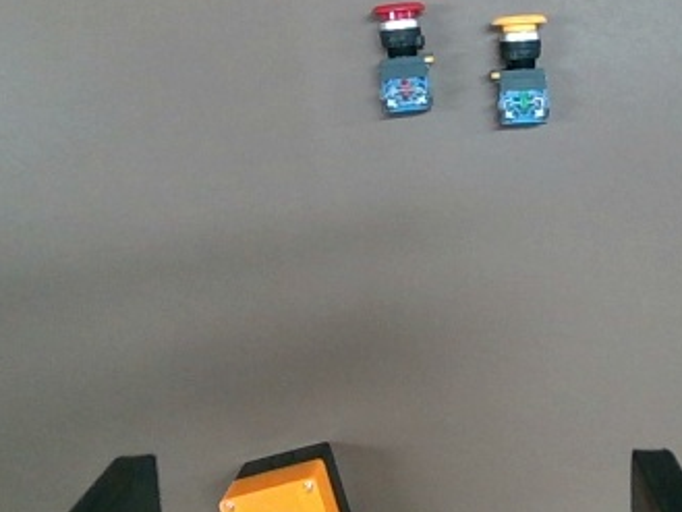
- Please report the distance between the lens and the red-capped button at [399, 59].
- About 0.553m from the camera.
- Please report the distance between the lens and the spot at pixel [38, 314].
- About 0.659m from the camera.
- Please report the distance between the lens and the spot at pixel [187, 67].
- About 0.605m from the camera.
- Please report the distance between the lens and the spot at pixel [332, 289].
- About 0.620m from the camera.
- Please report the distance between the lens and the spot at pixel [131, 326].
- About 0.649m from the camera.
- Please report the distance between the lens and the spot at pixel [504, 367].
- About 0.611m from the camera.
